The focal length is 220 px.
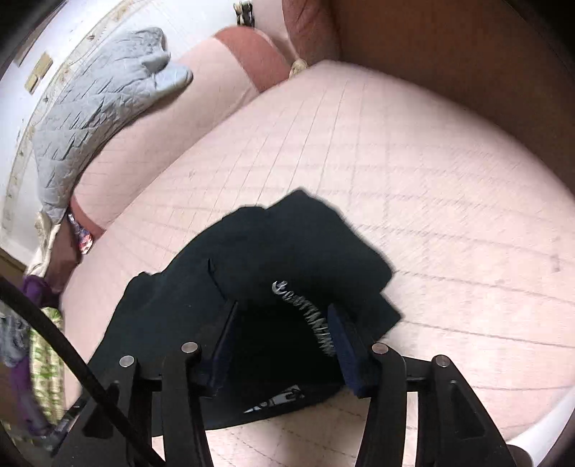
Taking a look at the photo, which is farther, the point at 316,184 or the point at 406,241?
the point at 316,184

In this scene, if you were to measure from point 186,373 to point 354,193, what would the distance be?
20.8 centimetres

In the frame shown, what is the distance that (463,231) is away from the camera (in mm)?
147

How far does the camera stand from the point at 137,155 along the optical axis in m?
0.480

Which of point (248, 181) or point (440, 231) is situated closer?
point (440, 231)

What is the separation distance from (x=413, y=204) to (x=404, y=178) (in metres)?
0.034

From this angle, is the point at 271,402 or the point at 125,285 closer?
the point at 271,402

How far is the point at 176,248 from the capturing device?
29.0cm

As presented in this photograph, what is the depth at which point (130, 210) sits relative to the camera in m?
0.487

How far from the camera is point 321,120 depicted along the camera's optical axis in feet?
0.967

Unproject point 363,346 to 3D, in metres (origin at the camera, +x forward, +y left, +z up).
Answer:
(0.078, -0.031, -0.040)

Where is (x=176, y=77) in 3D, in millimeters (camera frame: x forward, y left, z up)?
(389, 274, 427)

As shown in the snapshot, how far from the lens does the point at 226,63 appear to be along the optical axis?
16.36 inches

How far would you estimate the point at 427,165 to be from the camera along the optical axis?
0.189 meters

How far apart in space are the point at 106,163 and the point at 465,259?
0.791m

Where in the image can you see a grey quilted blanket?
[96, 107]

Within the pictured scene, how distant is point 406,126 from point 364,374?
0.938ft

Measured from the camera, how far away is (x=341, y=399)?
0.134 m
